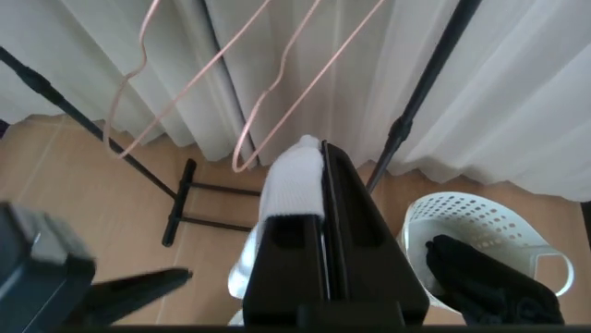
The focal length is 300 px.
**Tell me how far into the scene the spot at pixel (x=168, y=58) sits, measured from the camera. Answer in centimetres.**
82.6

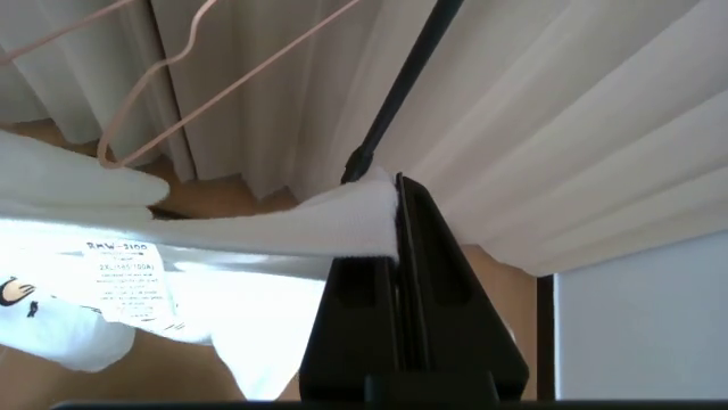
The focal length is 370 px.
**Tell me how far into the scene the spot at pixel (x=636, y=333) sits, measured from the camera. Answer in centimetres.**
109.5

